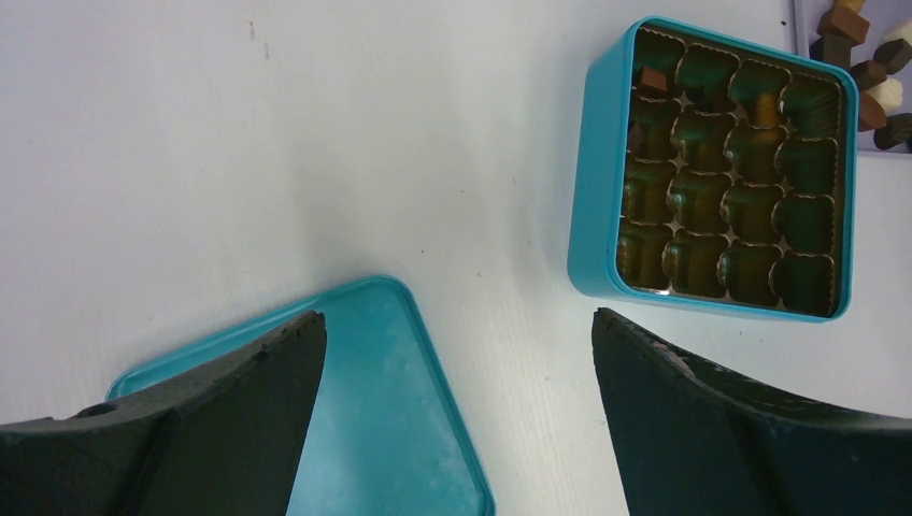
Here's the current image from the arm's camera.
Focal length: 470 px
Compared with the jaws, the chocolate at (840, 22) is off to the right.
Relative to the jaws, the side-to-side position of the tray at (390, 464) is 44 millimeters left.
Along the tool axis, the chocolate at (840, 22) sits beyond the tool tip by 312 millimeters.
